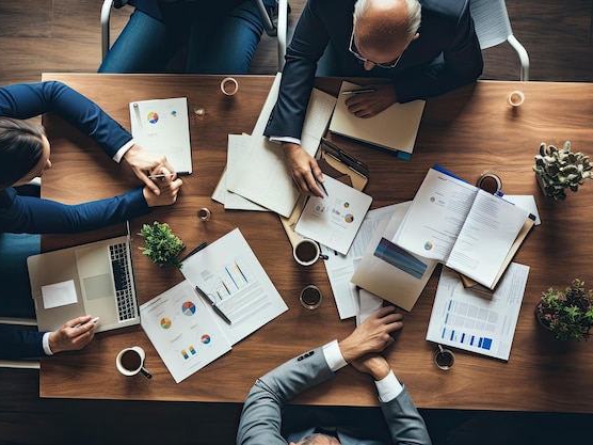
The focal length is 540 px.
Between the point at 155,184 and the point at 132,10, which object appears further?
the point at 132,10

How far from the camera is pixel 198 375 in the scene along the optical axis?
5.57 feet

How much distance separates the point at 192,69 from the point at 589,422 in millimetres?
2195

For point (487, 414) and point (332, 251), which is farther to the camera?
point (487, 414)

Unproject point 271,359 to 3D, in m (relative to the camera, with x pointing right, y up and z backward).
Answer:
(-0.08, -0.43, -1.70)

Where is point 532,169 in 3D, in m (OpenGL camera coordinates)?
(0.75, 0.17, -1.68)

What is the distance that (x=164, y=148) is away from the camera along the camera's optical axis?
177 cm

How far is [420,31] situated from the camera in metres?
1.55

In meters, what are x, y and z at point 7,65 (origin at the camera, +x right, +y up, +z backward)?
(-1.36, 0.74, -2.58)

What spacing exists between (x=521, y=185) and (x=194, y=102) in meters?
1.09

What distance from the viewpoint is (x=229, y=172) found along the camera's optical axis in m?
1.75

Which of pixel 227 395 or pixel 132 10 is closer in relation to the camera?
pixel 227 395

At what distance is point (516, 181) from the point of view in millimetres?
1697

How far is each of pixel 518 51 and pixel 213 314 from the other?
133 centimetres

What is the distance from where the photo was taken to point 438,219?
1.69 m

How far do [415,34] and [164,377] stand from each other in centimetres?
127

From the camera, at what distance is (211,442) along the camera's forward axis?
2.39 meters

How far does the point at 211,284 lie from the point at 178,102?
0.60 meters

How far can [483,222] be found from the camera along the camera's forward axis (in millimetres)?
1673

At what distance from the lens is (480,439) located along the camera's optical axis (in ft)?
7.58

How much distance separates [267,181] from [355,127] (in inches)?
13.2
